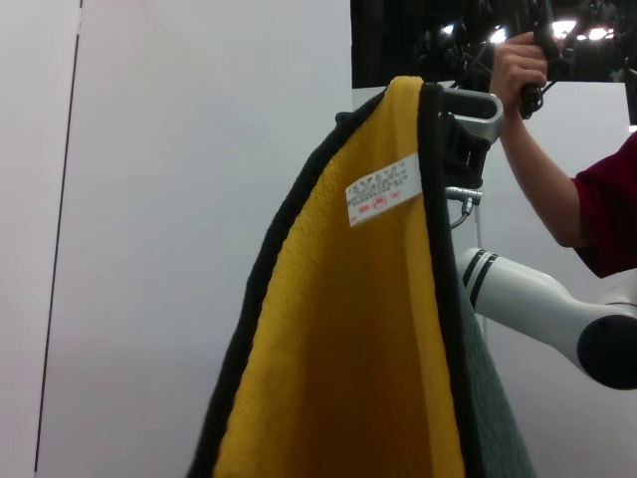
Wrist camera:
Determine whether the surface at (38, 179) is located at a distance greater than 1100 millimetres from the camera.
Nope.
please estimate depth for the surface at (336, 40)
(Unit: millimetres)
904 millimetres.
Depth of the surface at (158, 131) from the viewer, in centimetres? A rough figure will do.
86 centimetres.
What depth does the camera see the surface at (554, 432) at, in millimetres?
1339 millimetres.
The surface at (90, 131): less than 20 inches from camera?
Nope.
